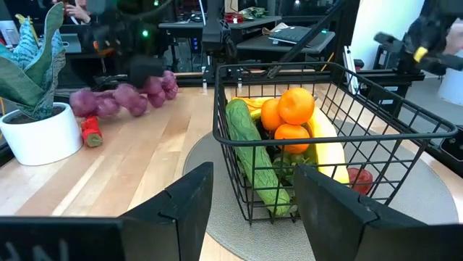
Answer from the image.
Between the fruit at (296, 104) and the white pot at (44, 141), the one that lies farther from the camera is the white pot.
